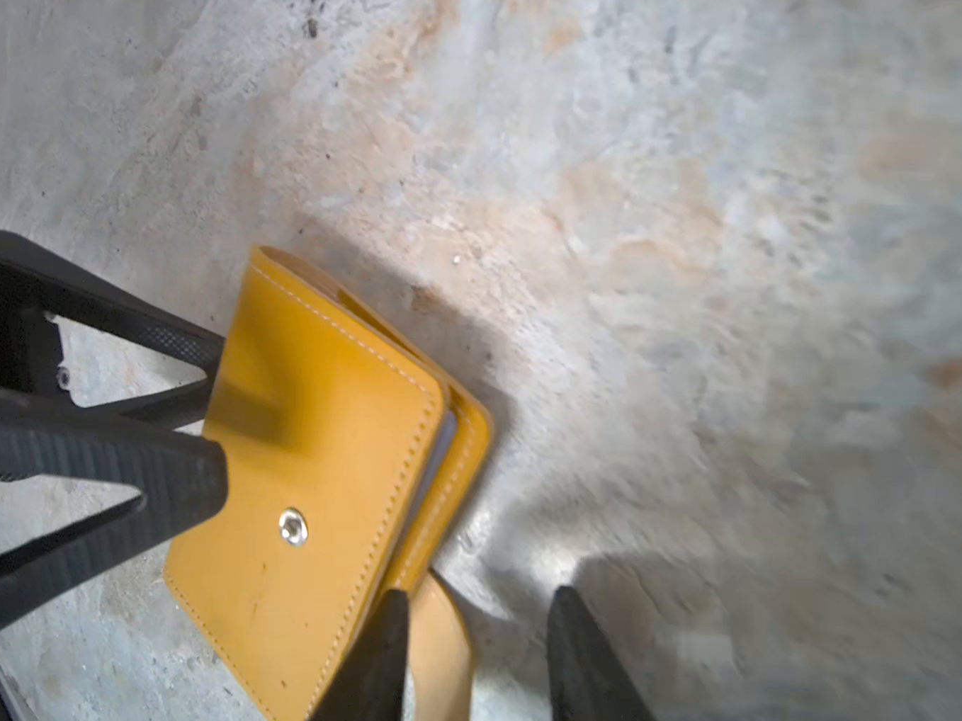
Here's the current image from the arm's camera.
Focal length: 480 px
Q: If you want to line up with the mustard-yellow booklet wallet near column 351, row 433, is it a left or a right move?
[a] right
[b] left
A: [b] left
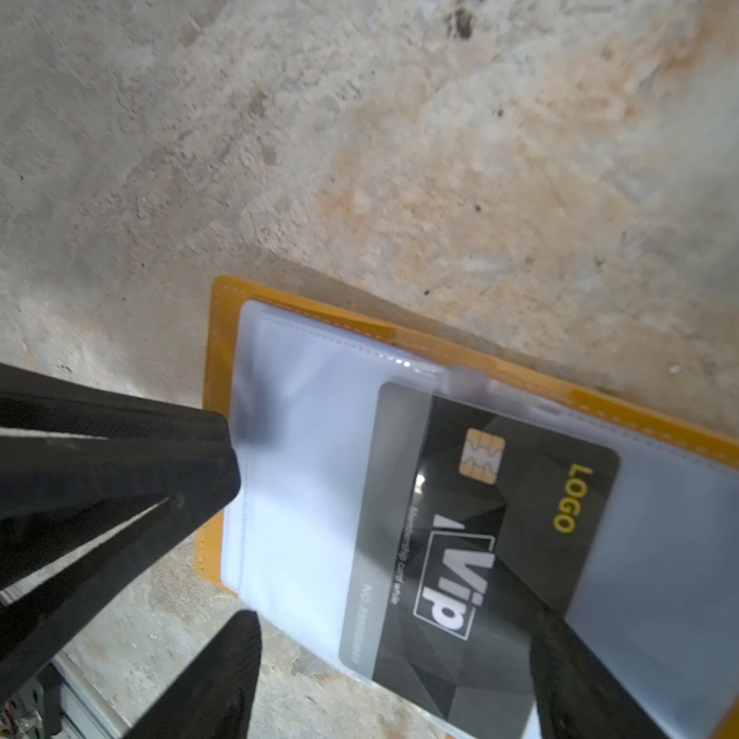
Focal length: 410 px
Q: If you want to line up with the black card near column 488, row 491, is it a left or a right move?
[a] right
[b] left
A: [a] right
